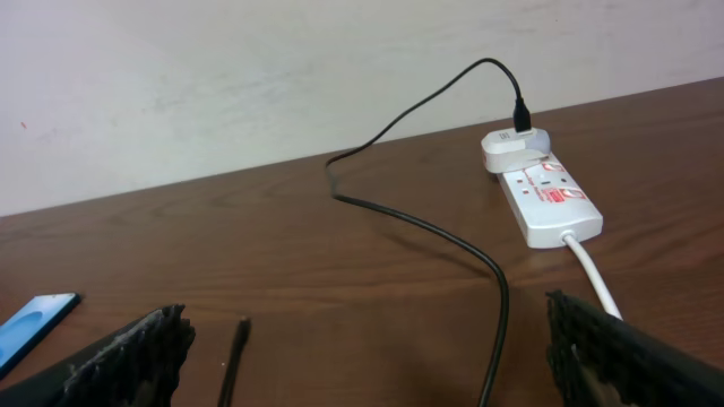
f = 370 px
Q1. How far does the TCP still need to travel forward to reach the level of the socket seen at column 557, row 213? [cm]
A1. Roughly 22.4 centimetres

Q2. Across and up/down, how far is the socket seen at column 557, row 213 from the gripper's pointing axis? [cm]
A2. 17.7 centimetres right and 7.5 centimetres down

